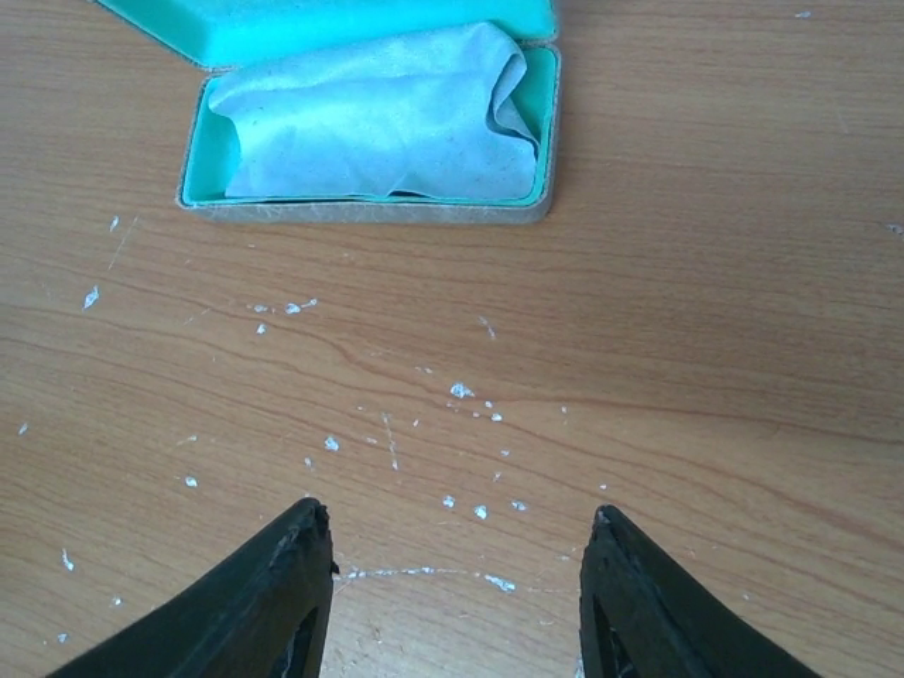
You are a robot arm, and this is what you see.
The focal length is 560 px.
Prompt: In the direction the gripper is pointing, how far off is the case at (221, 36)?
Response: About 189 mm.

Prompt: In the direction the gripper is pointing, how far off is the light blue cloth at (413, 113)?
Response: About 162 mm.

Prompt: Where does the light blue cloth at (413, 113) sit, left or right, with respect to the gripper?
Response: My answer: left.

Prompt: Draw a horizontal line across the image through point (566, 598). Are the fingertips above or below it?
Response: The fingertips appear above point (566, 598) in the image.

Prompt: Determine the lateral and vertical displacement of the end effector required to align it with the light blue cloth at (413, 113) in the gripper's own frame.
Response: Shift 19 mm to the left and 50 mm up.

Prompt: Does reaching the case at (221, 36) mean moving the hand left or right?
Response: Left, as far as I can tell.

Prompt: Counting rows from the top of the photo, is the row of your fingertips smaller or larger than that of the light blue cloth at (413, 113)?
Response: The row number is larger for the fingertips.

